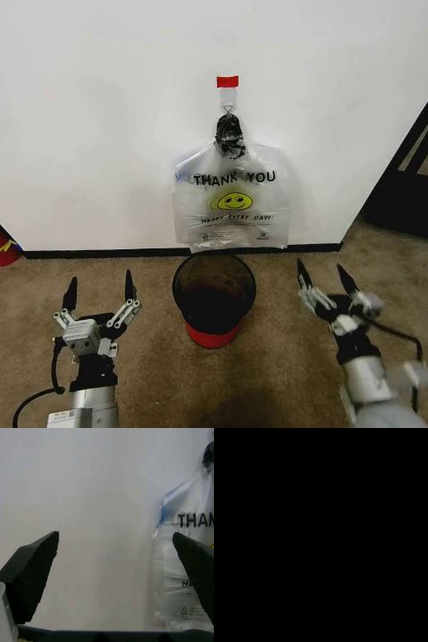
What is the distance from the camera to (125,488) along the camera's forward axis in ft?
1.562

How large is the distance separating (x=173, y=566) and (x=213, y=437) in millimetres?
302

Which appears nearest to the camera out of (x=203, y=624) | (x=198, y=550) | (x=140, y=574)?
(x=198, y=550)

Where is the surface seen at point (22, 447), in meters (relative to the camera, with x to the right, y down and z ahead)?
(-0.288, -0.222, 0.482)

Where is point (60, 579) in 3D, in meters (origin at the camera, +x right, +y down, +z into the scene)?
(-0.180, 0.130, 0.557)

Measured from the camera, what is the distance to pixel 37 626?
0.606 metres

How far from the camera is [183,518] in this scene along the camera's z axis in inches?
16.93

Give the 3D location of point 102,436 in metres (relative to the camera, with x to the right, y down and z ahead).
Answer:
(-0.015, -0.232, 0.455)

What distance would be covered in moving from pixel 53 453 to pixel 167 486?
38.0cm

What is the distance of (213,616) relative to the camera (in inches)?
3.33

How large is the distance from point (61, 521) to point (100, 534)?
0.146m

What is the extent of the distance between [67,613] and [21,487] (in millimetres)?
403

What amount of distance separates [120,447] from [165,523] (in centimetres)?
22.6

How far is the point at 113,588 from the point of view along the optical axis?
54.2 cm

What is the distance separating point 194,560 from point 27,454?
21.77 inches

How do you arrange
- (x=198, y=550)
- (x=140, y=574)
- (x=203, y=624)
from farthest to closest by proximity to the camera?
(x=140, y=574) → (x=203, y=624) → (x=198, y=550)

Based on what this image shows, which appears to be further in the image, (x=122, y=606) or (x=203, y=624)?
(x=122, y=606)

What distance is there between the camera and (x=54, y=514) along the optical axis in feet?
1.681

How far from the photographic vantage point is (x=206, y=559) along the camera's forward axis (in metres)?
0.088

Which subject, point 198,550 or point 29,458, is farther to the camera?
point 29,458

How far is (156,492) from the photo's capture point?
1.542 feet

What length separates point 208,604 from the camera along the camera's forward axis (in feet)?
0.287

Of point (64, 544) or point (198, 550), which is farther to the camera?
point (64, 544)
